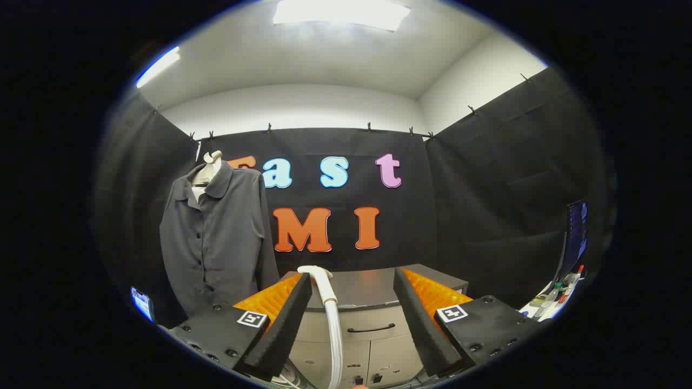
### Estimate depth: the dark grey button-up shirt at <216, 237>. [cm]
Depth: 40.5 centimeters.

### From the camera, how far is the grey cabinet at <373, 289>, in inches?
Somewhere near 17.6 inches.

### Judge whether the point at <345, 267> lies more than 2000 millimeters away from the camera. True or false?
false

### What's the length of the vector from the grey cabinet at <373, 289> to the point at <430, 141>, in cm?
It comes to 143.1 centimeters.

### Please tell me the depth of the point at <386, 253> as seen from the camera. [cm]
Estimated at 119.4 centimeters.

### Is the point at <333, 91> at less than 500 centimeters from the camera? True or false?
true

